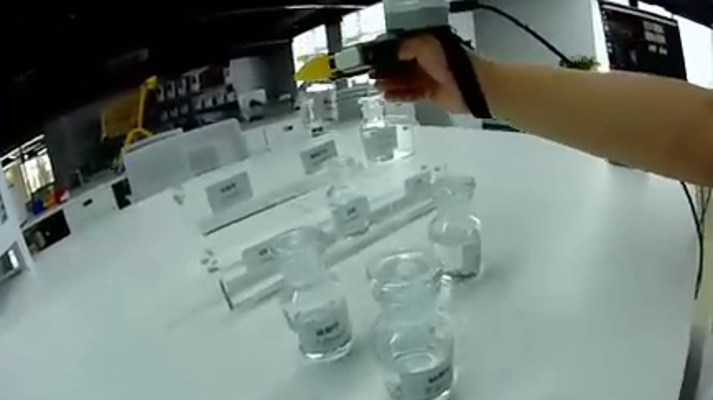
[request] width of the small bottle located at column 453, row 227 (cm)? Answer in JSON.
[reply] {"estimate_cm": 4.3}
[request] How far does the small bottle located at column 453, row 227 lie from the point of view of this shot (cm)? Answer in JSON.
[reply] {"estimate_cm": 29.1}
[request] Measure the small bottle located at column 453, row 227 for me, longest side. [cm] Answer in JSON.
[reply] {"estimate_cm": 9.4}
